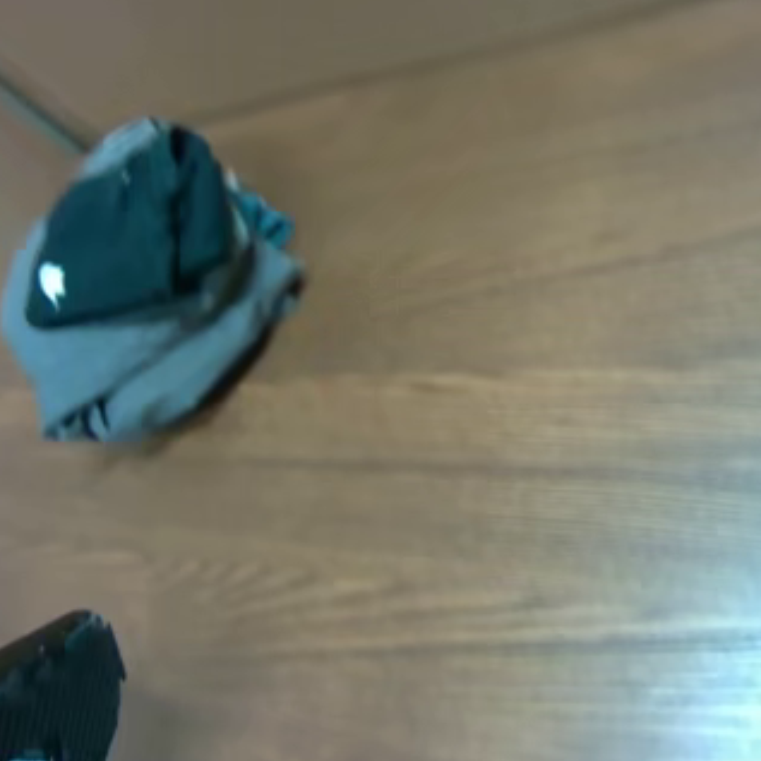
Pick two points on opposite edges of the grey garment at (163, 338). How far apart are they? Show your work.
True size ~ 23.3 cm
Opposite edges: (1, 326), (255, 346)
Size in the image = sqrt((255 - 1)**2 + (346 - 326)**2) = 255 px
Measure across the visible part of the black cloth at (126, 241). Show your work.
True size ~ 19.8 cm
Opposite edges: (29, 297), (223, 187)
Size in the image = sqrt((223 - 29)**2 + (297 - 187)**2) = 223 px
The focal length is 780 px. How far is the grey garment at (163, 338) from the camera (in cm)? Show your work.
Distance from the camera = focal length * true size / size in the image = 780 * 23.3 / 255 = 71.3 cm
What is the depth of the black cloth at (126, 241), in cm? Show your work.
Distance from the camera = focal length * true size / size in the image = 780 * 19.8 / 223 = 69.3 cm
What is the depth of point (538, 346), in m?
0.584
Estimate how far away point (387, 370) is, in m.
0.640
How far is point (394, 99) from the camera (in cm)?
81.8
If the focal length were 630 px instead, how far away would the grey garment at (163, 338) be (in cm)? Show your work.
Distance from the camera = focal length * true size / size in the image = 630 * 23.3 / 255 = 57.6 cm
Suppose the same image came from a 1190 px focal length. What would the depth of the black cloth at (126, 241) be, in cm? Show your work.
Distance from the camera = focal length * true size / size in the image = 1190 * 19.8 / 223 = 105.7 cm
